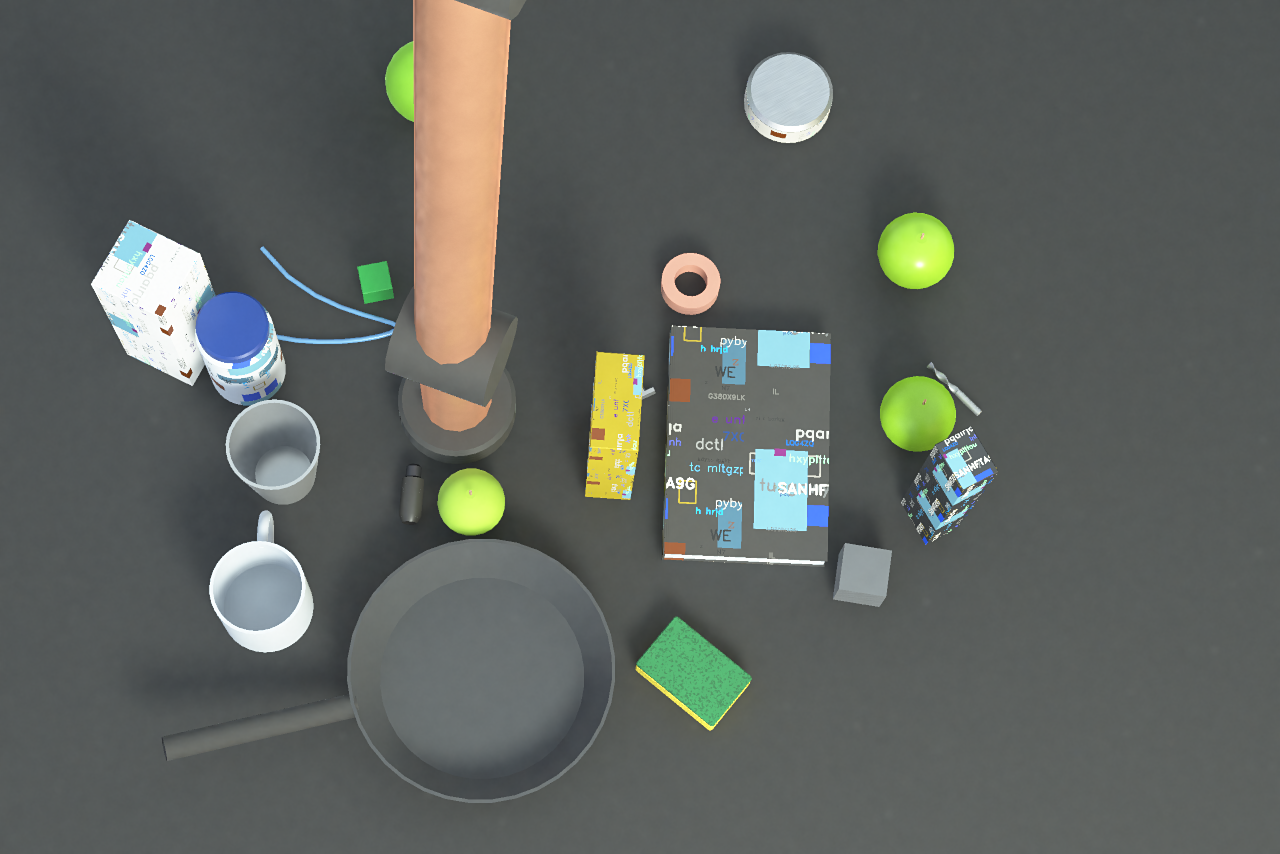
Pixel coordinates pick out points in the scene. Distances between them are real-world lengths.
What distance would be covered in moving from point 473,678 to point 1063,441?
0.60 meters

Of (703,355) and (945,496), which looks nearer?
(945,496)

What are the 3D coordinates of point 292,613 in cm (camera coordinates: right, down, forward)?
(-30.6, 16.4, 207.4)

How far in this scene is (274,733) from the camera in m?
2.07

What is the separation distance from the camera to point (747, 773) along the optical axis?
84.04 inches

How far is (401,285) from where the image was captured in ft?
7.39

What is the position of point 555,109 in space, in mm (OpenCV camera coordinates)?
(-83, -312, 2312)

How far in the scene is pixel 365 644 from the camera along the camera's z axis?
6.961 feet

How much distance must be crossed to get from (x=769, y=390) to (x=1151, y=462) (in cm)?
37.1

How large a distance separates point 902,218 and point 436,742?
65.9cm

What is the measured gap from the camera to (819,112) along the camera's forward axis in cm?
228.6

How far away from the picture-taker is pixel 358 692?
210.2cm

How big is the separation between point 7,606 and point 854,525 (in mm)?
784

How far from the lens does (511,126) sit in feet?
7.56

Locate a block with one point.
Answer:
[862, 575]

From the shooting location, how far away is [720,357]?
2.22m
